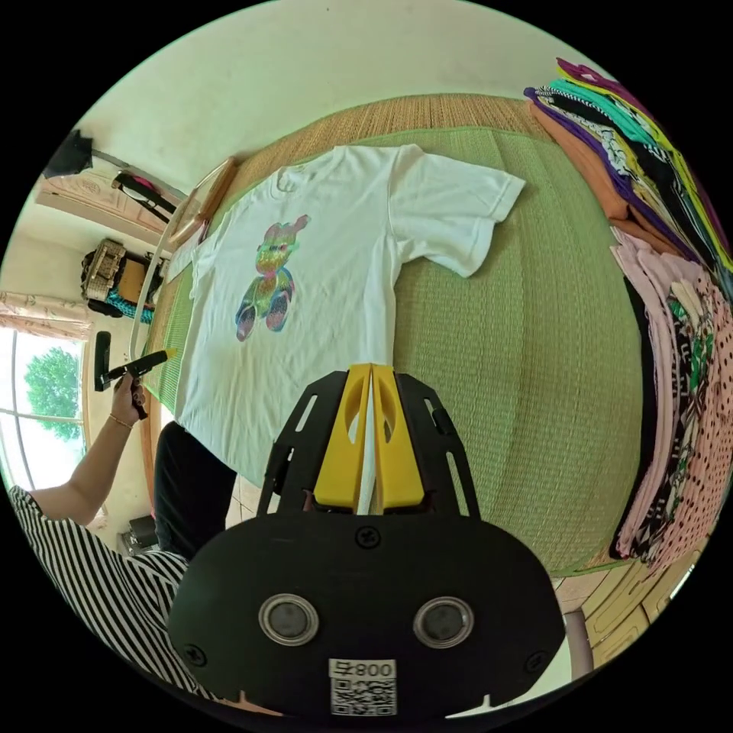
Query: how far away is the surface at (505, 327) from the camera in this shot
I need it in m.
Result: 0.211 m
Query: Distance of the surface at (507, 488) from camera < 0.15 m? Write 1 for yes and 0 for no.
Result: 0
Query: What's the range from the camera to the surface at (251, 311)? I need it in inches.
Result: 14.6 in
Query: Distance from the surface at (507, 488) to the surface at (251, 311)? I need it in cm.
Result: 49.2 cm
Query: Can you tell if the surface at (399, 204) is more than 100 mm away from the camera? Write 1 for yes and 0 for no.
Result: 1
